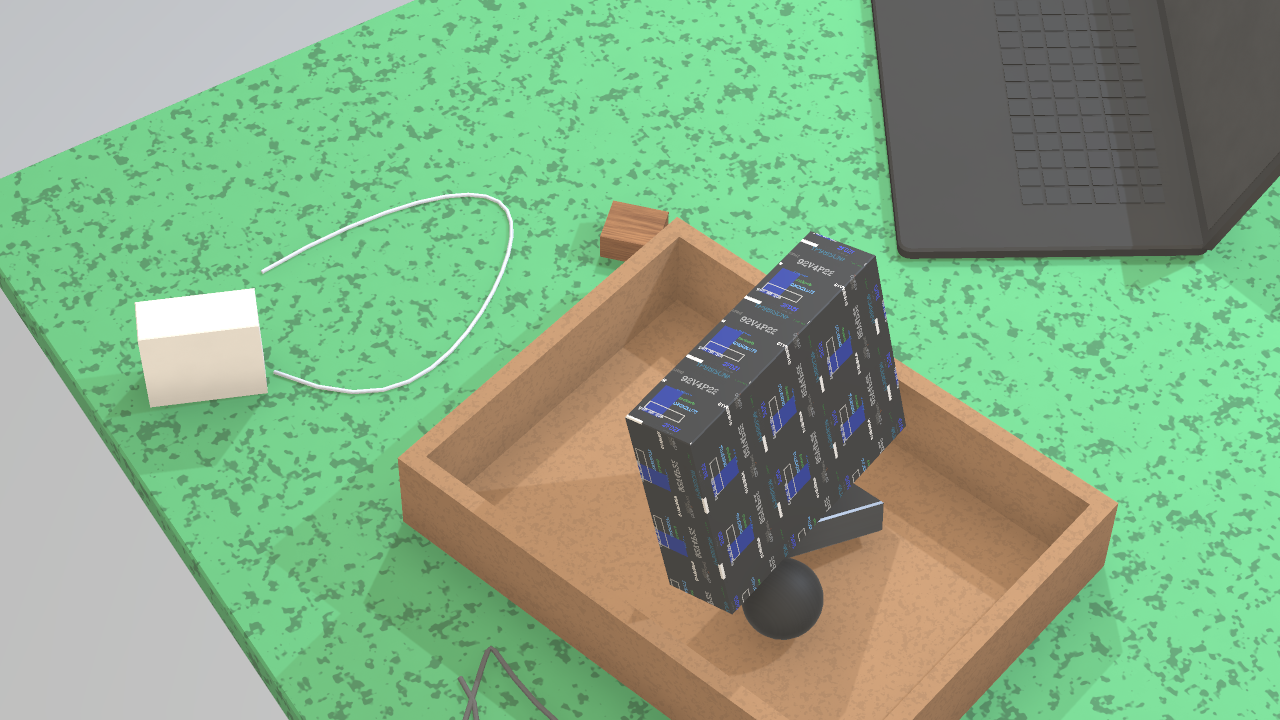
In camera coordinates, the ball at (x=785, y=601) has a depth of 2.0 metres.
The distance from the camera to the block at (x=629, y=229) is 2.3 metres.
Measured from the camera, the box at (x=768, y=421) is 2.0 metres away.
Of the two, the point at (x=682, y=526) and the point at (x=1252, y=86), the one nearest the camera is the point at (x=682, y=526).
The distance between the lens and the point at (x=908, y=70) is 2.4 metres.
